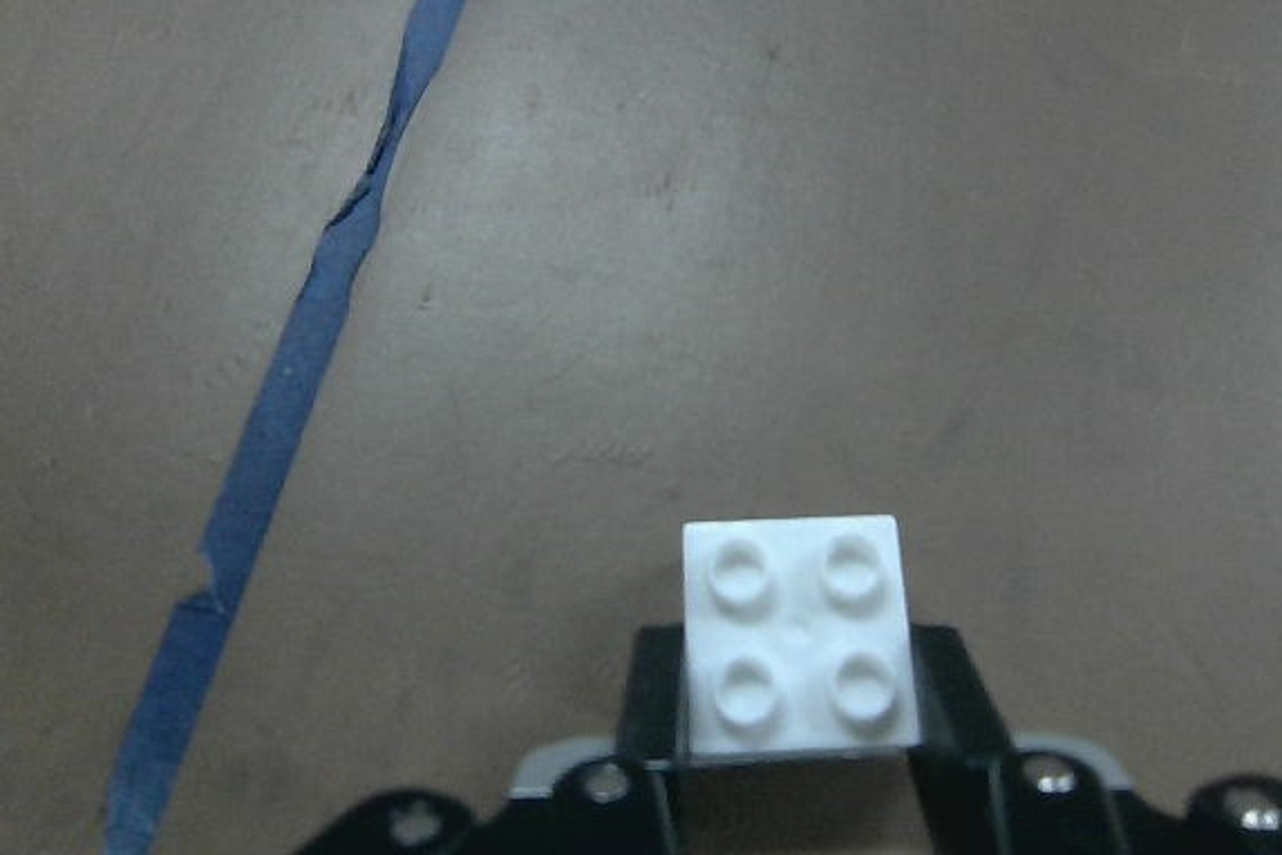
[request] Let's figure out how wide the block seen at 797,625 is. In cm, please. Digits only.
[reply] 3.1
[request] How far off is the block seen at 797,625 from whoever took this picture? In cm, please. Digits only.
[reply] 14.4
